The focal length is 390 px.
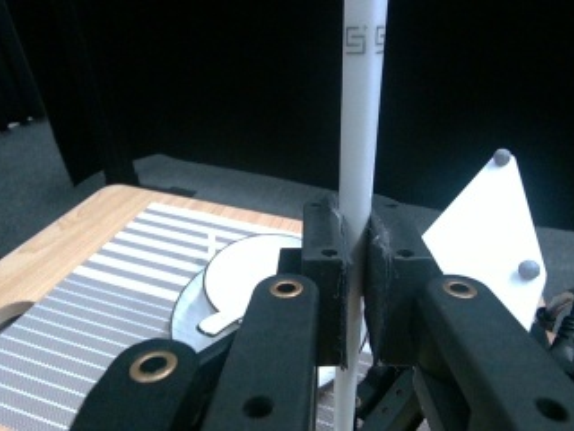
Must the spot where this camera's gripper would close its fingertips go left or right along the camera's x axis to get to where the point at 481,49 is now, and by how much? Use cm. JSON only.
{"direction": "right", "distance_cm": 54.4}

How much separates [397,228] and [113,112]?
1.470m

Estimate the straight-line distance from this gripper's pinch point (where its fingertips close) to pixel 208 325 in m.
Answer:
0.191

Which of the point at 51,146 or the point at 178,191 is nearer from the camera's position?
the point at 178,191

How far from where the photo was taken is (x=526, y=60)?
3.475 ft

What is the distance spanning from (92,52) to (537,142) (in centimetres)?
141.5

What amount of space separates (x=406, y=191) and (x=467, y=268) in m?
1.343

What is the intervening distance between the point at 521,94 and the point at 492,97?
0.079 metres

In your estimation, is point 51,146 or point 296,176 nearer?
point 296,176

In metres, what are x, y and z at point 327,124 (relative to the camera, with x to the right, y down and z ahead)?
(0.148, -0.328, 1.409)

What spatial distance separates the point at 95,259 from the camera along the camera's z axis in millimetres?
466

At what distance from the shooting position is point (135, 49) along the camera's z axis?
146.8cm

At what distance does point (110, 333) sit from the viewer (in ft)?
1.248

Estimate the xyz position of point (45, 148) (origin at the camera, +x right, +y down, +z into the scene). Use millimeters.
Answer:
(-1206, -338, 2032)

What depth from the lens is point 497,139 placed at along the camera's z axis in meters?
1.212

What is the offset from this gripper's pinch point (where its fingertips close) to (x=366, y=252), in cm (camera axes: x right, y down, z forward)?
(0.2, 0.1, -1.6)

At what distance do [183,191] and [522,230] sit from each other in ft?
4.973

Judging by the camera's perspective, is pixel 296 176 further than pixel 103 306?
Yes

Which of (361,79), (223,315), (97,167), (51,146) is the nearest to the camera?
(361,79)

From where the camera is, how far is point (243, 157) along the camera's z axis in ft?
5.266

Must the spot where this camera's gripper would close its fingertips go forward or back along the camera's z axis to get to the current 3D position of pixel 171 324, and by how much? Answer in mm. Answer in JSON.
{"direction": "forward", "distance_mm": 236}

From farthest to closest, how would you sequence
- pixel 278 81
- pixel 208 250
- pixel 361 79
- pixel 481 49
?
pixel 278 81 > pixel 481 49 > pixel 208 250 > pixel 361 79

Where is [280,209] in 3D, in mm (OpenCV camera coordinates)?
(-21, -24, 1473)

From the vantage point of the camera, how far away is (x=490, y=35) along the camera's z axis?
105.4cm

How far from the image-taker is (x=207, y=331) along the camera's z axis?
0.269 metres

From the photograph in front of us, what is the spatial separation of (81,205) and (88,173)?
1014 millimetres

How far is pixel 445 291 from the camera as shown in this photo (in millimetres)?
69
